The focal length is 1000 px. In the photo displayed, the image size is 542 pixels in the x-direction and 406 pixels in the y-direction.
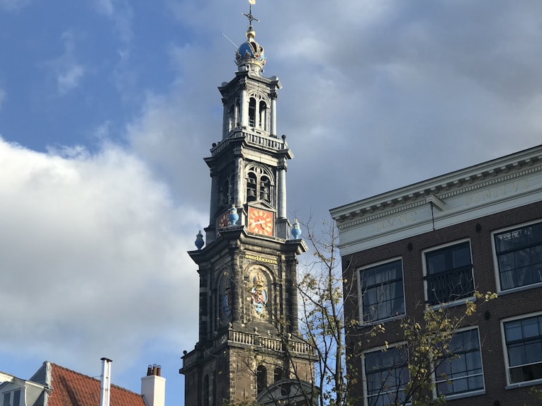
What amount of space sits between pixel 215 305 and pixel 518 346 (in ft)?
140

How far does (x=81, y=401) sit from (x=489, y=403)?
18.8 metres

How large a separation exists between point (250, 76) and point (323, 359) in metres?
54.0

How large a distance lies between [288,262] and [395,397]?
151 feet

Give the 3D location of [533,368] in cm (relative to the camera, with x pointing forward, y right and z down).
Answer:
(2471, 646, 409)

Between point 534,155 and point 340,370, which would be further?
point 534,155

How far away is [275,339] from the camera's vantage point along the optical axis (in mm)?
62748

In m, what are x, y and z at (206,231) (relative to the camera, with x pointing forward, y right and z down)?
(69.39, -4.49, 2.00)

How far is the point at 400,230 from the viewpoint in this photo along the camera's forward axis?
28614mm

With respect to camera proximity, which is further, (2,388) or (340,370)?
(2,388)

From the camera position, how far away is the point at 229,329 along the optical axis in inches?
2453

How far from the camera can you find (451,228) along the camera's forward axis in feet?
90.5

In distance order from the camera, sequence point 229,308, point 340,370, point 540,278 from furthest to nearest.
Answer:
point 229,308 → point 540,278 → point 340,370

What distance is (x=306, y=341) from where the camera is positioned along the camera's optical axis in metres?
21.1

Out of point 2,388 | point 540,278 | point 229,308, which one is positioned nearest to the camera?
point 540,278

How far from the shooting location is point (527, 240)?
1032 inches

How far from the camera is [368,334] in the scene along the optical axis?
92.1 ft

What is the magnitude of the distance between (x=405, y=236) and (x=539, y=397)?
7543 millimetres

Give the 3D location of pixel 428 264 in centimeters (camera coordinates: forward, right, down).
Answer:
(2776, 438, 172)

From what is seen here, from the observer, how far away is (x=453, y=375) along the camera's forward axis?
26.0m

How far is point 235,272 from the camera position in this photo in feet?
211

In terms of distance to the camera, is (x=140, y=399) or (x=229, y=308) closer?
(x=140, y=399)

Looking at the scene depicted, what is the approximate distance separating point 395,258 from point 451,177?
9.26ft
